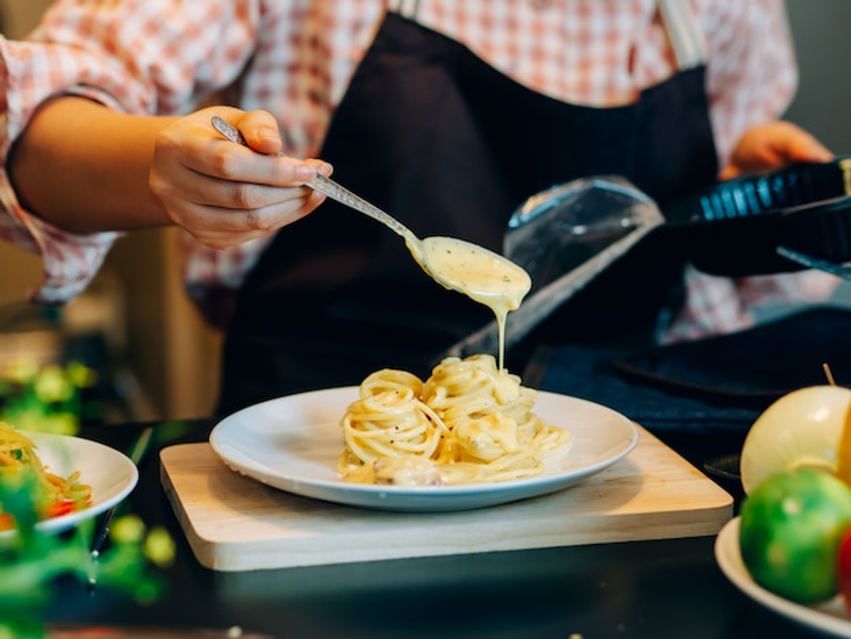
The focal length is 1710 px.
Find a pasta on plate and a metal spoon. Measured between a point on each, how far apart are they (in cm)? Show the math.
Pasta on plate: pixel (446, 428), depth ≈ 98.8 cm
Metal spoon: pixel (430, 246), depth ≈ 102.6 cm
Offset in the image plane ≈ 10.7 cm
Depth offset = 102.6 − 98.8 = 3.8 cm
Distance = √(offset in the image plane² + depth offset²) = √(10.7² + 3.8²) = 11.4 cm
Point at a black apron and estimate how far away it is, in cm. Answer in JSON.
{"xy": [452, 189], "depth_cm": 125.5}
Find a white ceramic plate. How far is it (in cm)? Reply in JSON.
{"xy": [316, 453], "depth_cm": 99.9}
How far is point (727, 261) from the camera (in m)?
1.142
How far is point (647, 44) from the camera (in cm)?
134.4
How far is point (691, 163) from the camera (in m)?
1.355
